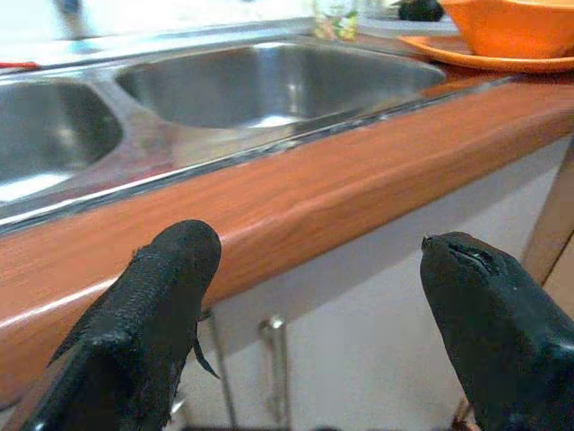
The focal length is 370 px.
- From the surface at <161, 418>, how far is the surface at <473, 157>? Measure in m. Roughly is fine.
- About 0.22m
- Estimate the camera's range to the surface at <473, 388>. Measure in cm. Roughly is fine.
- About 7cm
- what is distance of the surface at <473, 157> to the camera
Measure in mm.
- About 220mm
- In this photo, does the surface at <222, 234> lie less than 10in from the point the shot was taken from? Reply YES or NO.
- YES
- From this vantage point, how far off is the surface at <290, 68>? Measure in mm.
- About 640mm
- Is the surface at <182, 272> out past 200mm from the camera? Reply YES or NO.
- NO
